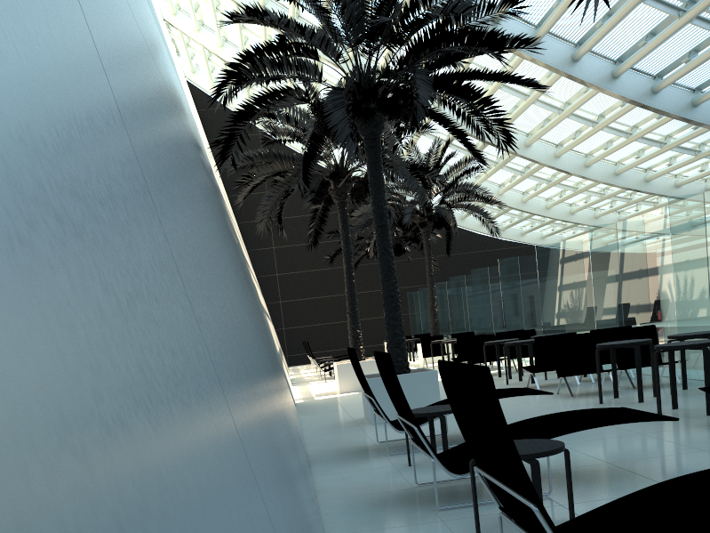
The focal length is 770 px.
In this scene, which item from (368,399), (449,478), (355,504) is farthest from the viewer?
(368,399)

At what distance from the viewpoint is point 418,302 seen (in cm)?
3379

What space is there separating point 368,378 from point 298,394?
7.41 meters

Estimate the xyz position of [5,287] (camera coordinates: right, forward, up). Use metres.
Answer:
(-0.25, 0.57, -0.02)

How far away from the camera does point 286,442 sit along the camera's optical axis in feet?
14.2

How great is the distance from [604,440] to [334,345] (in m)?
28.7

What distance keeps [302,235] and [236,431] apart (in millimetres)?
34412

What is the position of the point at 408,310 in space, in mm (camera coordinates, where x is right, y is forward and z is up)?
(2469, 36266, -2026)

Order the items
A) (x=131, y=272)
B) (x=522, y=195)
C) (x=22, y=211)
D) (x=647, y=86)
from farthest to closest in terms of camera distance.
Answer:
1. (x=522, y=195)
2. (x=647, y=86)
3. (x=131, y=272)
4. (x=22, y=211)

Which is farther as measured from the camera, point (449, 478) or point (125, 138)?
point (449, 478)

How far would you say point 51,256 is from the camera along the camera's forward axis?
0.73 m

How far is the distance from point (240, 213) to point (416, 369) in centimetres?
2530

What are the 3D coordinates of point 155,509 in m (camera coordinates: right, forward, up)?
(-0.20, 0.74, -0.24)

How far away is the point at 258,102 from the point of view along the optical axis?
11091 millimetres

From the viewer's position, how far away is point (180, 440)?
102cm

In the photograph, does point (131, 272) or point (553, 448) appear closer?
point (131, 272)

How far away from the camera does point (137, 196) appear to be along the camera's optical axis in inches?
62.7

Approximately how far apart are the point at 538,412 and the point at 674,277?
2948 mm

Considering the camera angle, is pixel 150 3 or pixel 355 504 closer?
pixel 355 504

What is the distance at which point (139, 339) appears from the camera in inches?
40.0

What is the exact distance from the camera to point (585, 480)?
5.74m

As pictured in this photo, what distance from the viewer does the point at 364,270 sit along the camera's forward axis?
36.2m

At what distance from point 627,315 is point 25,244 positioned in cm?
1411
